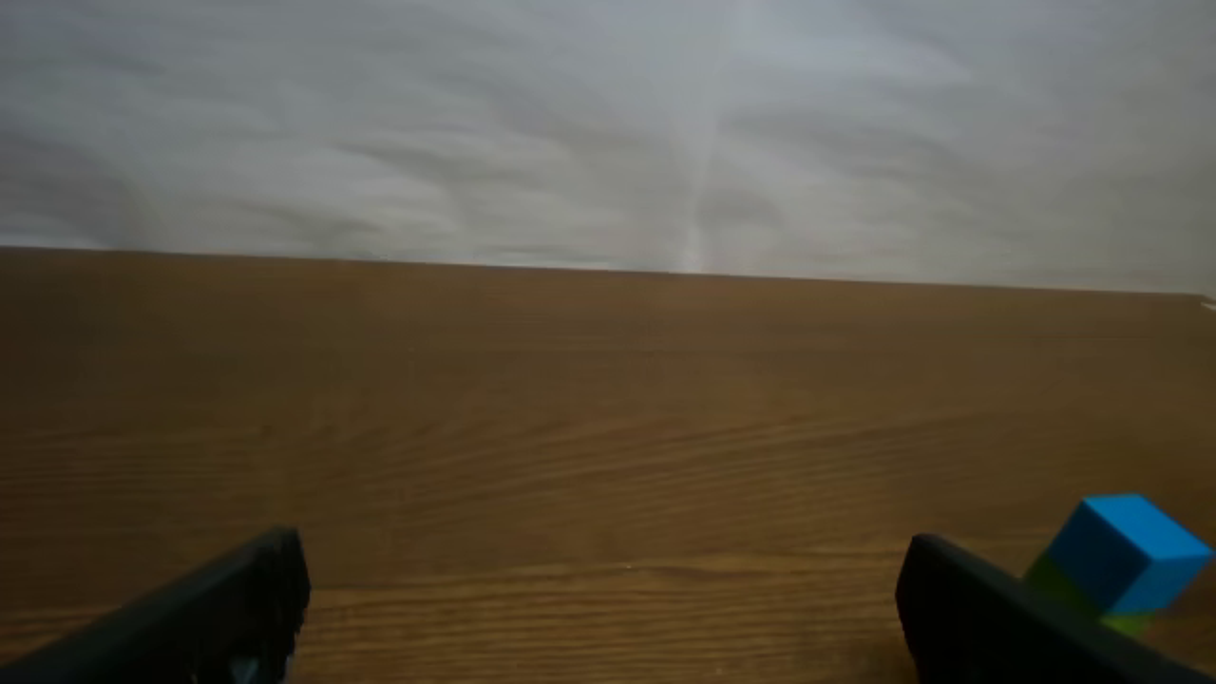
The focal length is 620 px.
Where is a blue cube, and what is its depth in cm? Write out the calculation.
Pixel: (1125, 551)
Edge pixels: (1091, 601), (1161, 511)
Span in the image = √((1161 − 1091)² + (601 − 511)²) = 114 px
Actual span ≈ 3.8 cm
Distance from the camera = focal length × actual span / span in the image = 620 × 3.8 / 114 = 20.7 cm
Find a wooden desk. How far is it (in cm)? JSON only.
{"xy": [569, 418], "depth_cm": 42.8}
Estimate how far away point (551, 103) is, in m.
0.58
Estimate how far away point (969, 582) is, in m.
0.08
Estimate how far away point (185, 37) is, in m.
0.50
